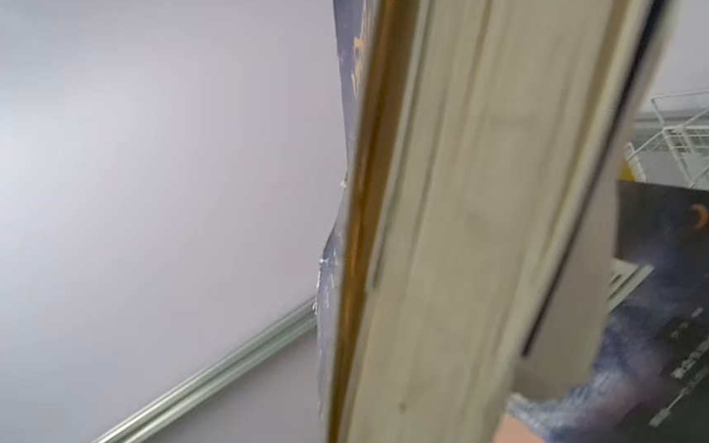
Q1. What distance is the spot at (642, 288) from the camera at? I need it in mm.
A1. Its depth is about 260 millimeters.

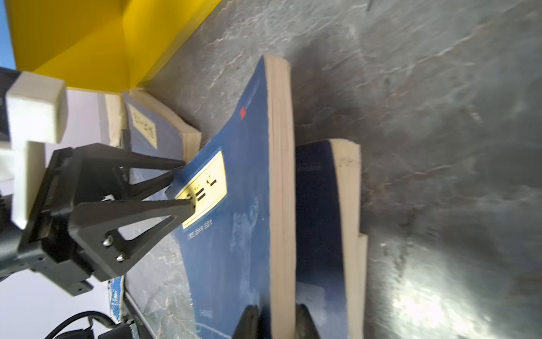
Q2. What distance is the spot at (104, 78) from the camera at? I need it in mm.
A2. Its depth is about 364 millimeters.

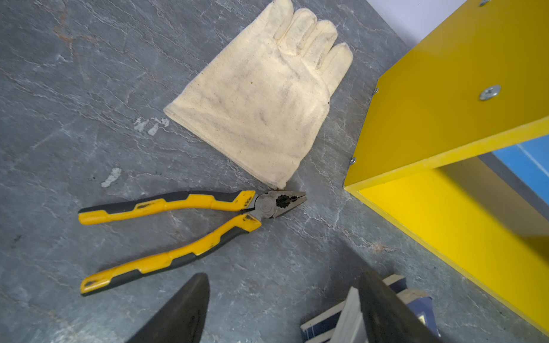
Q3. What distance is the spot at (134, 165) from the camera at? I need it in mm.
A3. Its depth is about 171 millimeters.

